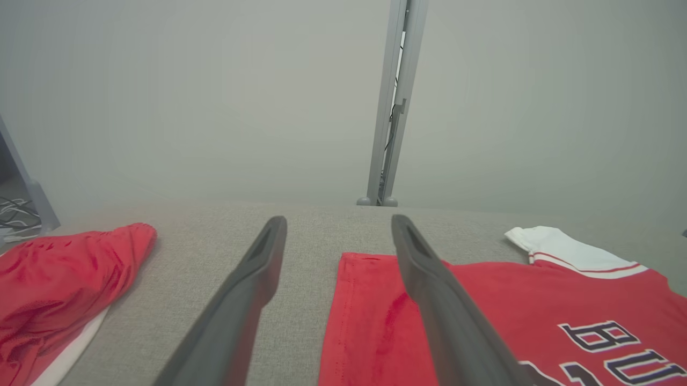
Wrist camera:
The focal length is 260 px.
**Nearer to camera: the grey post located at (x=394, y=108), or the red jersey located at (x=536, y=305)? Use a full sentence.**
In the depth comparison of the grey post located at (x=394, y=108) and the red jersey located at (x=536, y=305), the closer one is the red jersey.

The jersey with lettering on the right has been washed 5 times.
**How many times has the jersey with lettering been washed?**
5 times

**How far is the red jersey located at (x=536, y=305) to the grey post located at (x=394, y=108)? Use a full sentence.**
The vector from the red jersey located at (x=536, y=305) to the grey post located at (x=394, y=108) has a length of 50.7 cm.

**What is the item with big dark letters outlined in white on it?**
It looks like a sports jersey.

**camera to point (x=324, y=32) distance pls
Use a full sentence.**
From the viewpoint of this photo, point (x=324, y=32) is 53.8 cm away.

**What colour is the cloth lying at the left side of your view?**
The cloth on the left is mostly red.

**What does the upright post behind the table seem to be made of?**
It seems to be made of metal.

